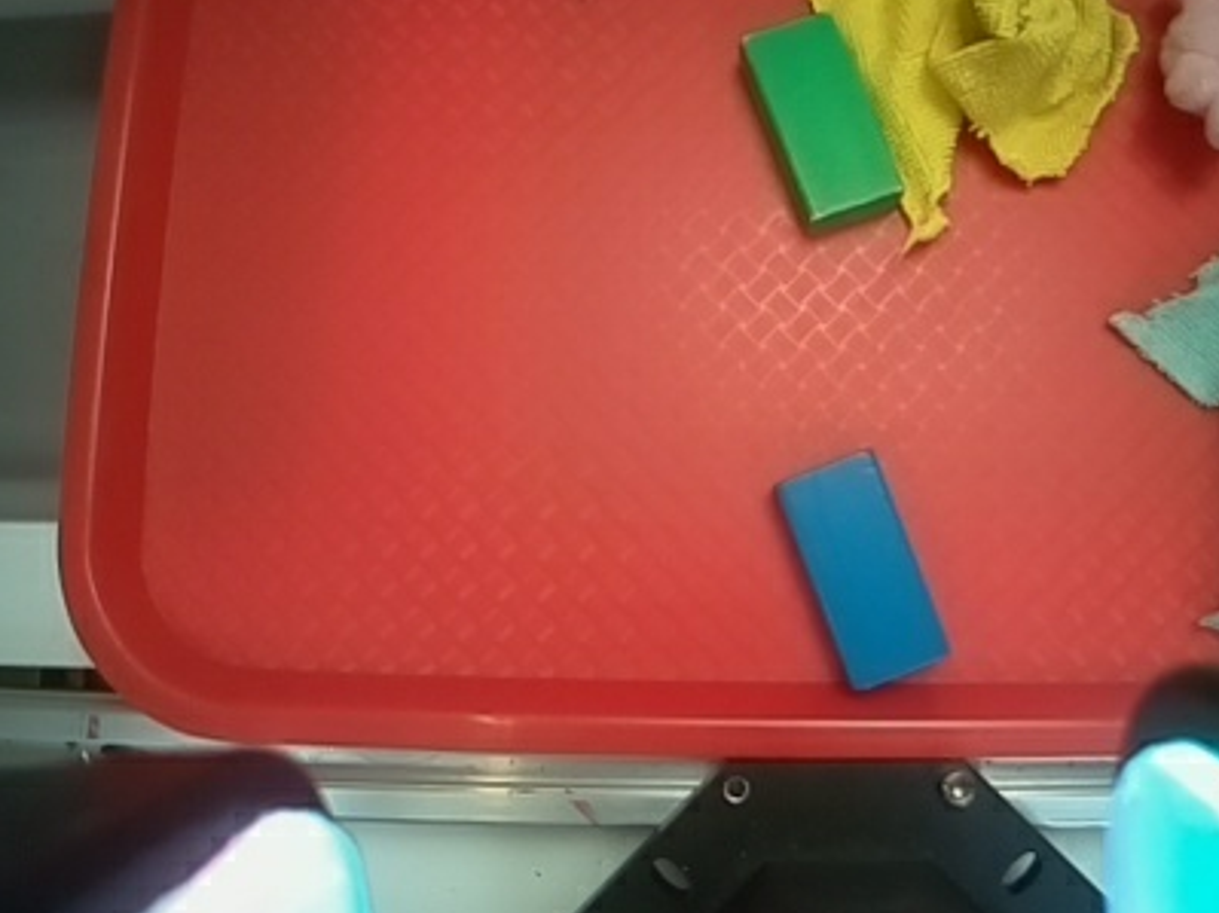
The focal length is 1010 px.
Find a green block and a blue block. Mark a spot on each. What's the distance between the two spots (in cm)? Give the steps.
Green block: pixel (820, 120), depth ~ 28.7 cm
Blue block: pixel (860, 569), depth ~ 27.2 cm
Difference in the image plane ~ 12.6 cm
Depth difference = 28.7 - 27.2 = 1.5 cm
Distance = sqrt(difference in the image plane**2 + depth difference**2) = sqrt(12.6**2 + 1.5**2) = 12.7 cm
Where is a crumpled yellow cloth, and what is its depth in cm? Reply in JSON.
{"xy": [988, 22], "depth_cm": 27.9}
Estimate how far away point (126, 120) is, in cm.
28.1
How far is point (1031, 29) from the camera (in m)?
0.275
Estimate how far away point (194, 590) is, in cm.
27.8
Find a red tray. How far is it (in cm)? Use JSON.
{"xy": [435, 432], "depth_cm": 28.4}
